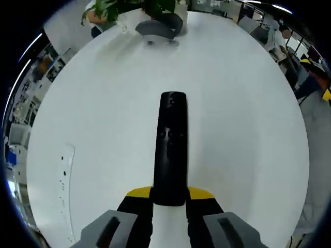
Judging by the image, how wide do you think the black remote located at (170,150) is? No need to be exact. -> Approx. 4cm
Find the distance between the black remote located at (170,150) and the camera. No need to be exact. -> Approx. 12cm
